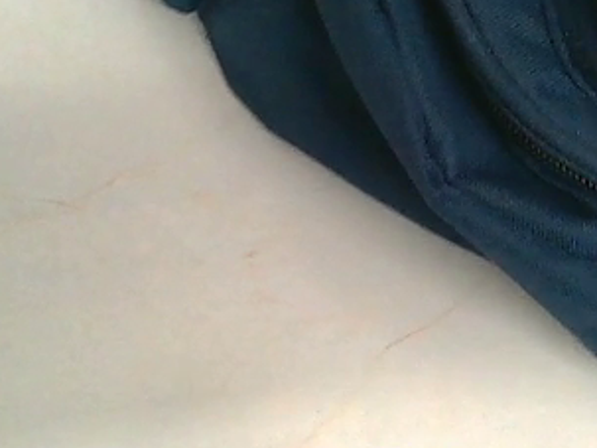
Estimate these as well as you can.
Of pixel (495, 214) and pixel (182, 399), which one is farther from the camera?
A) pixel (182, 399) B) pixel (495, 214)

A) pixel (182, 399)

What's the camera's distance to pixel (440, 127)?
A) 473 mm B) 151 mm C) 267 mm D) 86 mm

B) 151 mm

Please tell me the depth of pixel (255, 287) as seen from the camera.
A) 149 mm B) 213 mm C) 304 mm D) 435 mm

B) 213 mm

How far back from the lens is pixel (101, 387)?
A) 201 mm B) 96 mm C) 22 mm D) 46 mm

A) 201 mm

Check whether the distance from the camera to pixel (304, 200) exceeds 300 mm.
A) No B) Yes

A) No

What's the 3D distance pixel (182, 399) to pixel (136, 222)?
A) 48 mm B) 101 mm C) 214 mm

A) 48 mm

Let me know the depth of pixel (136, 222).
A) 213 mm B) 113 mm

A) 213 mm

